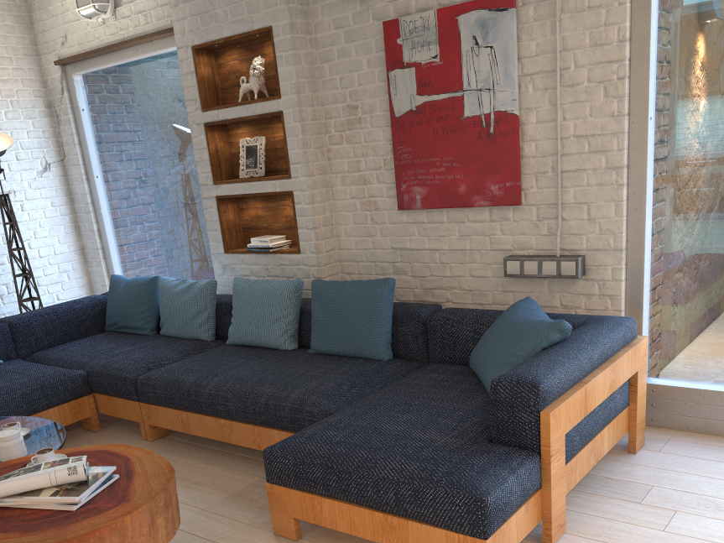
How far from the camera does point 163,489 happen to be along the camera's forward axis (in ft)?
7.80

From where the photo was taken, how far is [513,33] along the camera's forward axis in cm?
365

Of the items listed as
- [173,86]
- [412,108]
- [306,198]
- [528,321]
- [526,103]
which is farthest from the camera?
[173,86]

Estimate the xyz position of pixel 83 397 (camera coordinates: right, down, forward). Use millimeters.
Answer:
(-1653, 741, 4277)

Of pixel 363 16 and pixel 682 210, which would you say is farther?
pixel 363 16

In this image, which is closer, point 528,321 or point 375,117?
point 528,321

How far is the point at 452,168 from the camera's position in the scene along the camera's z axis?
396 centimetres

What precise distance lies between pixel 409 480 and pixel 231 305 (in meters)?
2.49

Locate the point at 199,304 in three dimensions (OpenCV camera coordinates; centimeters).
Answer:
(-102, 21, 461)

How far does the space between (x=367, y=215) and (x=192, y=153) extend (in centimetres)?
163

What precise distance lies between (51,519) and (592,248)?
267cm

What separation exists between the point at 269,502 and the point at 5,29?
4.63 meters

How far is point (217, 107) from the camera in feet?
15.5

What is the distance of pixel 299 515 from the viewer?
2.75 meters

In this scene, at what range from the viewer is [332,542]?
2.76 m

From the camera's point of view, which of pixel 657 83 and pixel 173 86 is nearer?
pixel 657 83

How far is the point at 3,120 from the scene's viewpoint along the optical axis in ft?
19.1

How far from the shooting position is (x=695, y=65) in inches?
131

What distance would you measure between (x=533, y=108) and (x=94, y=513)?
8.81ft

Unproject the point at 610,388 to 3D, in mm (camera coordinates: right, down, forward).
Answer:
(1015, 473, 2953)

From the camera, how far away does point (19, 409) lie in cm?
395

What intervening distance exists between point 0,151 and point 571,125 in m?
3.79

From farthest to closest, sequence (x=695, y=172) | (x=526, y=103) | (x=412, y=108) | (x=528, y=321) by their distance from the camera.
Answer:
(x=412, y=108)
(x=526, y=103)
(x=695, y=172)
(x=528, y=321)
